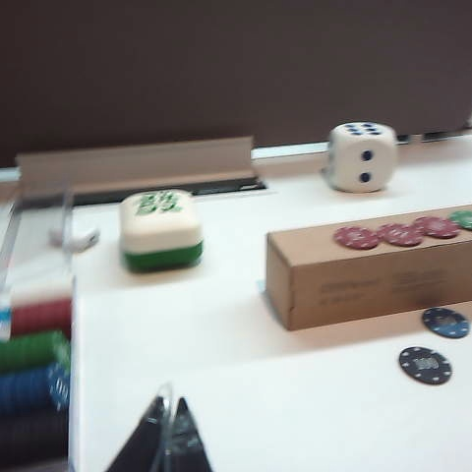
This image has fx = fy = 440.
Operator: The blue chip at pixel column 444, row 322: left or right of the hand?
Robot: Right
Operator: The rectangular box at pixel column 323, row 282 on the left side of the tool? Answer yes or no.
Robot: No
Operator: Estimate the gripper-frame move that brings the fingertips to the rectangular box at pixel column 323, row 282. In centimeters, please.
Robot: 10.0 cm right; 13.6 cm down; 24.6 cm forward
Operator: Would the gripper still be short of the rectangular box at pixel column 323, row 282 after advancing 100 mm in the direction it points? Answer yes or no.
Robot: Yes
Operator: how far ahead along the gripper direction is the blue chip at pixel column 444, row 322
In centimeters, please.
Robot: Approximately 24.5 cm
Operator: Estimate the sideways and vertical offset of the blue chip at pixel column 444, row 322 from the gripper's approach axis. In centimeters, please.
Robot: 21.1 cm right; 17.6 cm down
